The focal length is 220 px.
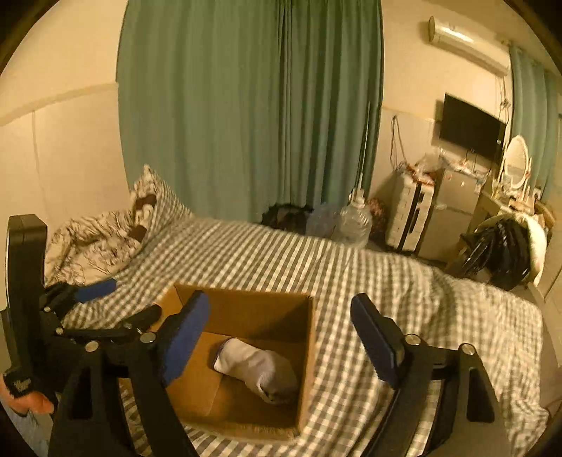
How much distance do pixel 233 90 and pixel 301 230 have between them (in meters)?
1.277

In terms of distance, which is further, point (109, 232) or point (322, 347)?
point (109, 232)

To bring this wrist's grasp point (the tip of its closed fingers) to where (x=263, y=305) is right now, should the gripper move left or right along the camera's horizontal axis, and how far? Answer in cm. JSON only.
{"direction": "left", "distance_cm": 2.4}

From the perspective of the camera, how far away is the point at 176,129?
0.853 m

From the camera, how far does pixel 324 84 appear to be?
5.173 ft

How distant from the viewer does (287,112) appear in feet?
5.905

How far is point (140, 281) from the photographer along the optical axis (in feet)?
1.360

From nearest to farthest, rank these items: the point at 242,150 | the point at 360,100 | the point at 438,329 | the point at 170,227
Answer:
the point at 438,329
the point at 170,227
the point at 242,150
the point at 360,100

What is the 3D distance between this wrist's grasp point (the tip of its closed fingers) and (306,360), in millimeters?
112

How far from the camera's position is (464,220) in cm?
127.0

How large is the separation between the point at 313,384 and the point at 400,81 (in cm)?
212.6

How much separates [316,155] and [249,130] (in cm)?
78.9

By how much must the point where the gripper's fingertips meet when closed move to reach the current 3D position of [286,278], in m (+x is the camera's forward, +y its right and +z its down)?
(0.309, 0.011, 0.051)

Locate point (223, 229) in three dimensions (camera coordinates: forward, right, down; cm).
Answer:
(60.6, -16.4, -1.9)

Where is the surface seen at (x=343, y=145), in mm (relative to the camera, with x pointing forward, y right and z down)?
(1860, 593, -852)

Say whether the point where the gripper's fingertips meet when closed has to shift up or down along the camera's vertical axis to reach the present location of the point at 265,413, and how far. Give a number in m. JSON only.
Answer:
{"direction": "down", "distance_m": 0.198}

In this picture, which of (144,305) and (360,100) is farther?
(360,100)

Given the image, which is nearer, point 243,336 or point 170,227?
point 243,336

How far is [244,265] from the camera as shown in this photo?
47.2 centimetres

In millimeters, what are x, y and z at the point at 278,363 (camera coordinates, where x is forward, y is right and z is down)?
(239, -3, 160)

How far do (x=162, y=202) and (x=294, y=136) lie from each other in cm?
172.2

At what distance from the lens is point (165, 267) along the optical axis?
46.0 cm

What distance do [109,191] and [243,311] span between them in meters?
0.653

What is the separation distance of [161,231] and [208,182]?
0.645 meters

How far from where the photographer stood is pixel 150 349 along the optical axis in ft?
0.227

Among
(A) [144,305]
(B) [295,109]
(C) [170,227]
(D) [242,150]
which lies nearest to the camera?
(A) [144,305]

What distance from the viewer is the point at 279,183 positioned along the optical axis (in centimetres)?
218.6
